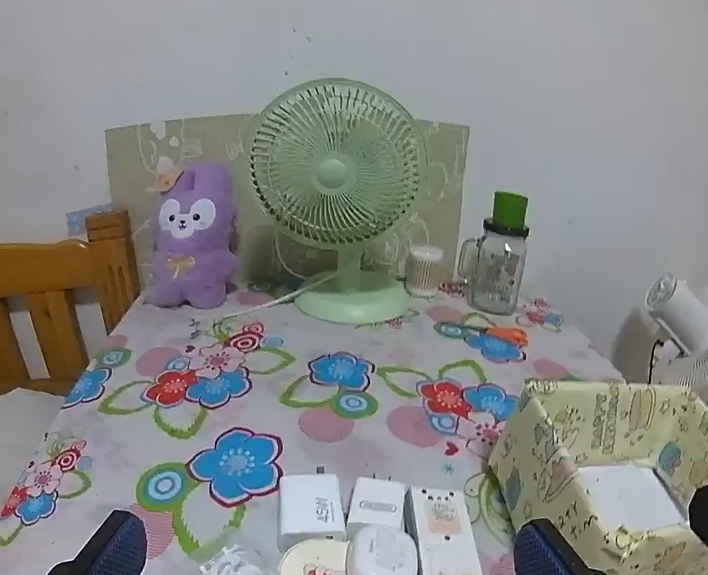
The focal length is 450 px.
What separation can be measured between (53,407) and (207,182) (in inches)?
15.96

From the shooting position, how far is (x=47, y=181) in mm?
637

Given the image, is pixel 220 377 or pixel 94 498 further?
pixel 220 377

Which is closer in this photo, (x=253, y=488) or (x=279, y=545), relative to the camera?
(x=279, y=545)

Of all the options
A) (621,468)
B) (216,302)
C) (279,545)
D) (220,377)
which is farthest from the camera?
(216,302)

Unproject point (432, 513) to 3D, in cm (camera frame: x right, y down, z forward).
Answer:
(5.9, 16.0, 28.6)

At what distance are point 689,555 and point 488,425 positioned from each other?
251 mm

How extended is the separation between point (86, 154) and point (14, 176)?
15.8cm

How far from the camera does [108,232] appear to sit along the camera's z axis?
649 millimetres

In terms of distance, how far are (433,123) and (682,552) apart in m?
0.678

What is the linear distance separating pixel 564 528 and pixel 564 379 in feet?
1.059

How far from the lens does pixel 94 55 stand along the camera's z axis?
0.576 meters

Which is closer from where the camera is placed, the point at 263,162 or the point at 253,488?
the point at 253,488

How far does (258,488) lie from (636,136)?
90.7 centimetres

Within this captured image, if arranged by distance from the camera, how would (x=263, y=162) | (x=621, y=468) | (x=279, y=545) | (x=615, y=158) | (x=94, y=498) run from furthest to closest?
1. (x=615, y=158)
2. (x=263, y=162)
3. (x=621, y=468)
4. (x=94, y=498)
5. (x=279, y=545)

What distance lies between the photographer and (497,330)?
24.64 inches

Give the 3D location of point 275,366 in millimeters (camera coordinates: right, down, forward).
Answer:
(-91, 91, 502)

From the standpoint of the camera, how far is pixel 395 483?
312mm

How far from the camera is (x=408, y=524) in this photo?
28.5cm

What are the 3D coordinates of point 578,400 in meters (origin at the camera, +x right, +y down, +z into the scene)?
(0.183, 0.082, 0.319)

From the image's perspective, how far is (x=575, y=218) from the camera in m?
0.788

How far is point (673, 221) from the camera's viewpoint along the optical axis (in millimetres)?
808

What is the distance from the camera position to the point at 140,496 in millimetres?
305
